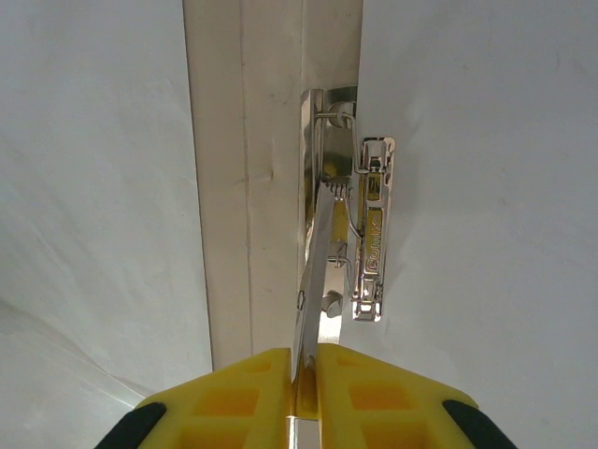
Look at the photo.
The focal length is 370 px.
The gripper is lined up with the small silver metal clip at (x=369, y=234) once it moves 24 mm right and 13 mm up.
The forward offset of the small silver metal clip at (x=369, y=234) from the gripper's fingertips along the gripper's pointing direction is 48 mm.
